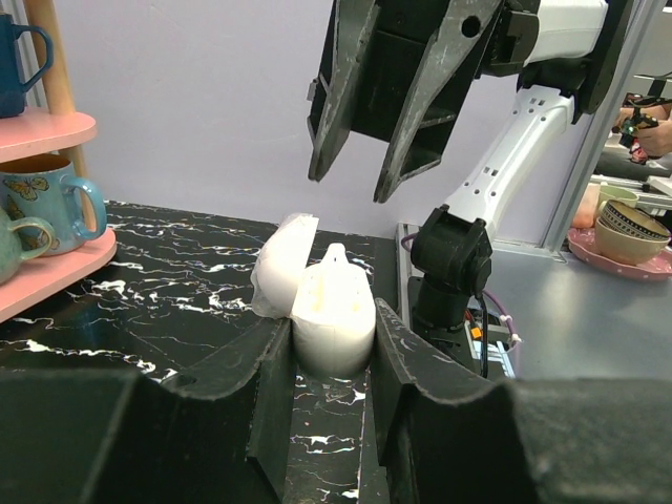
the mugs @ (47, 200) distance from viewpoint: 49.8 cm
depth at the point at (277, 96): 72.1 cm
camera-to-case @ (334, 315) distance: 10.9 cm
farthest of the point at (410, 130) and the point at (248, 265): The point at (248, 265)
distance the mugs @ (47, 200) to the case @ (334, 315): 53.4 cm
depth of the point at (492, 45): 28.0 cm
